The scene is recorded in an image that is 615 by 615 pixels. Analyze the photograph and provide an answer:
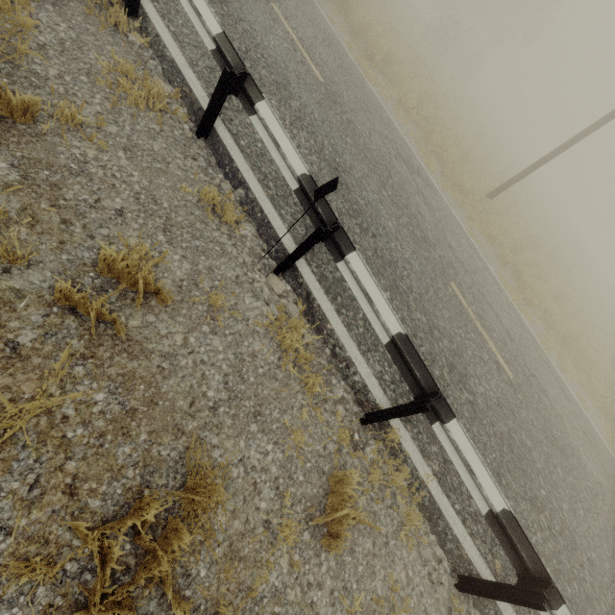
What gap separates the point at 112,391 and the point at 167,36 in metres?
4.77

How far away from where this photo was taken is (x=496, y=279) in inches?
348

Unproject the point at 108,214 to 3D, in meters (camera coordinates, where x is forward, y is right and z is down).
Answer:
(2.77, -1.80, -0.84)

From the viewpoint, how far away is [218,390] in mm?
2697

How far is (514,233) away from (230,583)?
1575 centimetres

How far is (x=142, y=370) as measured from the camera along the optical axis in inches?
94.5

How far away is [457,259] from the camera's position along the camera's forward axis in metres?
7.18

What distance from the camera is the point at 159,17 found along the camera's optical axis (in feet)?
14.0

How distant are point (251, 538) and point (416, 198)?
721cm

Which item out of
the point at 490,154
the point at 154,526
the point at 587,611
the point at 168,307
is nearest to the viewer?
the point at 154,526

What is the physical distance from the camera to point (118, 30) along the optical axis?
12.7 ft

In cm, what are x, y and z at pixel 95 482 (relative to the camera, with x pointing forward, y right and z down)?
(196, -135, 112)

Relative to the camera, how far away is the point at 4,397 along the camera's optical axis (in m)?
1.79

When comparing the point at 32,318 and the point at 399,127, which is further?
the point at 399,127

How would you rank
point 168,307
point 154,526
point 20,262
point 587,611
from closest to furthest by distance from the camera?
point 154,526 → point 20,262 → point 168,307 → point 587,611

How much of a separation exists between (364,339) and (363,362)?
1.06 feet

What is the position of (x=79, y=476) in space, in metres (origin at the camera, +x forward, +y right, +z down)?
(1.93, -1.43, 1.06)

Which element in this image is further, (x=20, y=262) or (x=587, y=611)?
(x=587, y=611)

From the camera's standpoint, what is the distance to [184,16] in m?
4.61

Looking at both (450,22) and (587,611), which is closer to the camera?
(587,611)

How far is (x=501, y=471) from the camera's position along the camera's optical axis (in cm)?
448

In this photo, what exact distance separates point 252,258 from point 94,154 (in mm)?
1780
